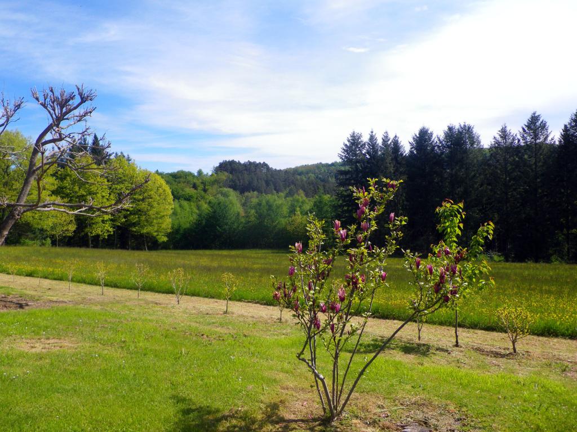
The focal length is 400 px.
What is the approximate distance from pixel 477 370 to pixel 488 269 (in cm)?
207

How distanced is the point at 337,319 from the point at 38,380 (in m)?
4.87

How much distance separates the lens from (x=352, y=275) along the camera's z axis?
4.68m

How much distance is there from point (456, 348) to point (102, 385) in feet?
25.0

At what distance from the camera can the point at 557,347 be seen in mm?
9852

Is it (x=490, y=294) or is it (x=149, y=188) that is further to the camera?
(x=149, y=188)

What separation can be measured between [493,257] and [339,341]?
138 ft

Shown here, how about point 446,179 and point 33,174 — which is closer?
point 33,174

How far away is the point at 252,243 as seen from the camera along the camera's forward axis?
76938 mm

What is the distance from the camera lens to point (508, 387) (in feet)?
20.9

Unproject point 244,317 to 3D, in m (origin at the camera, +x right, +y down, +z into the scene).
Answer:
(-1.39, 3.24, 12.64)

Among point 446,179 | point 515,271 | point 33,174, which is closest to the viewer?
point 33,174

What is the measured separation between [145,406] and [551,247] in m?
44.9

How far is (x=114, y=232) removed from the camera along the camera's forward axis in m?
65.2

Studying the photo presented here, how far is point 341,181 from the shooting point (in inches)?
2100

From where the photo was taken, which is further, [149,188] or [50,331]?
[149,188]

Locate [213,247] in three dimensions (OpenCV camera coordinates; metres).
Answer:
(-14.18, 6.00, 74.81)

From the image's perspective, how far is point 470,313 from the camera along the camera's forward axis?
13.2 metres

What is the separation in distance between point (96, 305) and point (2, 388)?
26.5 feet

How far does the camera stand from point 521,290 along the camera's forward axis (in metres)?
17.8

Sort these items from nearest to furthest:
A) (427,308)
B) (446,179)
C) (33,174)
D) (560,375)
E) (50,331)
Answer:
(427,308)
(560,375)
(50,331)
(33,174)
(446,179)

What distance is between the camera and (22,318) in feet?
34.9

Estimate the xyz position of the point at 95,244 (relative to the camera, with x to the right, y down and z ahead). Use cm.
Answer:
(-3157, 466, 6494)
